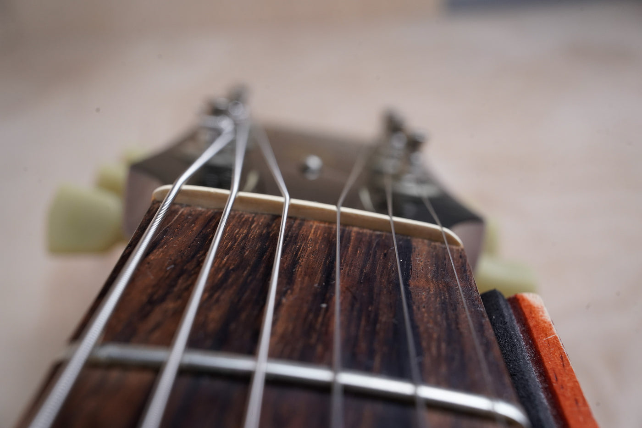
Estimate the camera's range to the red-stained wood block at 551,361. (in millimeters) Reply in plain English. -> The camera sees the red-stained wood block at 551,361 at a depth of 61 mm.
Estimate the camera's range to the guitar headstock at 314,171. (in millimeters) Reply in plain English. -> The camera sees the guitar headstock at 314,171 at a depth of 97 mm.
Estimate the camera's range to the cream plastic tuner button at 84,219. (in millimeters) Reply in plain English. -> The camera sees the cream plastic tuner button at 84,219 at a depth of 122 mm.
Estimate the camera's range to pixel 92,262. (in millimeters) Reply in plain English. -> The camera sees pixel 92,262 at a depth of 144 mm.
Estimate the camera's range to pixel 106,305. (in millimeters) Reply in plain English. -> The camera sees pixel 106,305 at a depth of 55 mm.
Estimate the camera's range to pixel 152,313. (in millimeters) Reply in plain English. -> The camera sees pixel 152,313 at a depth of 57 mm.
